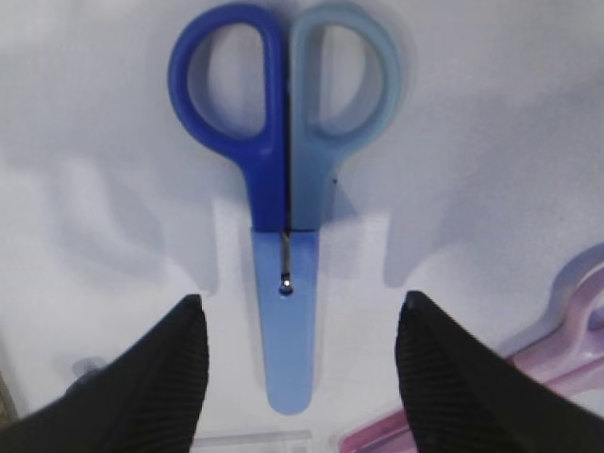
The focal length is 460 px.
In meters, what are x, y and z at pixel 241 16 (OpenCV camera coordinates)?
(-0.013, -0.041, 0.100)

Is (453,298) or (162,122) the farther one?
(453,298)

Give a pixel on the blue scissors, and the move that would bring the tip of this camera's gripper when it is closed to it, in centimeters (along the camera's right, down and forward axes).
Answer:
(288,236), offset (-0.3, -1.8, 0.1)

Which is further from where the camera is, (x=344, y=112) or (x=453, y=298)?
(x=453, y=298)

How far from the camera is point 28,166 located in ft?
0.40

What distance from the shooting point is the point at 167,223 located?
128mm

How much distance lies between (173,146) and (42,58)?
1.37 inches

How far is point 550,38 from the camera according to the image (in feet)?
0.35

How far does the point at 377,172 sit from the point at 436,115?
0.02 meters

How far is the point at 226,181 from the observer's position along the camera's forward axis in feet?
0.40

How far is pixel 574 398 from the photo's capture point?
155 mm

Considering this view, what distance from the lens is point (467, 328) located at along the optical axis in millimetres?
143

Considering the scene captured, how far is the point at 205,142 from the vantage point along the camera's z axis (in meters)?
0.11

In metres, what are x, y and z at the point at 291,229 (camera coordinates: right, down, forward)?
(-0.003, 0.006, 0.121)

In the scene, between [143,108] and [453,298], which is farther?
[453,298]

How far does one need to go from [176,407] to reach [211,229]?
4.8cm

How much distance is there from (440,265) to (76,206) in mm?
102

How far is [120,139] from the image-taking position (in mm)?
117
